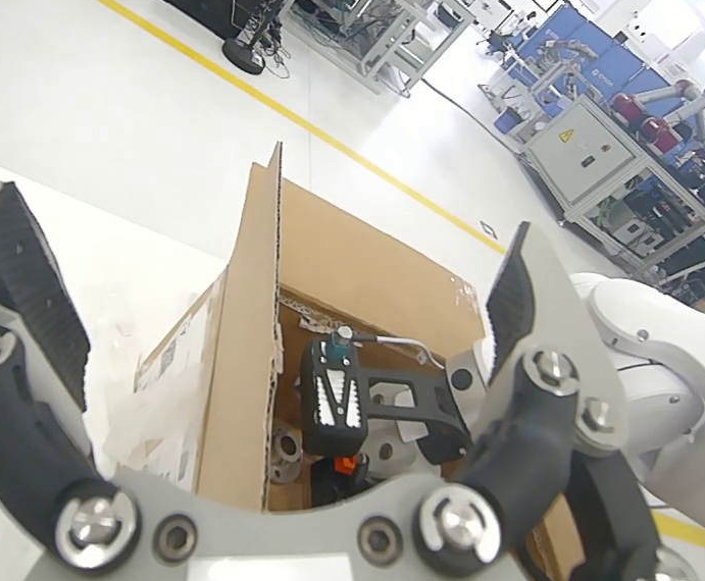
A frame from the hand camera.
[INFO] depth to the spot at (x=241, y=14): 2.4 m
[INFO] depth to the spot at (x=95, y=168): 1.4 m
[INFO] depth to the spot at (x=596, y=220): 4.7 m
[INFO] depth to the spot at (x=465, y=25): 3.8 m
[INFO] depth to the spot at (x=145, y=0): 2.1 m
[INFO] depth to the spot at (x=22, y=157): 1.2 m
